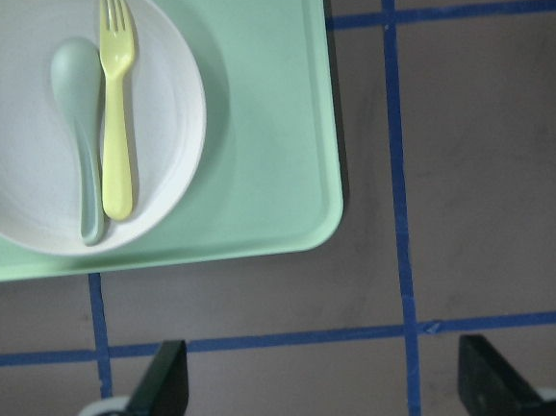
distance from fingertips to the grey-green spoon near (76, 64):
270 millimeters.
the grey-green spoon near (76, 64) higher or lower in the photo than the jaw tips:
Higher.
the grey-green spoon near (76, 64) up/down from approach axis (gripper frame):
Up: 128 millimeters.
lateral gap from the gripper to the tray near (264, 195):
Left: 31 millimeters.
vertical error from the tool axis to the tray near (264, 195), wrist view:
Up: 32 millimeters.
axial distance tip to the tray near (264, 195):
185 millimeters.
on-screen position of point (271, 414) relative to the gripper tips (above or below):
Below.
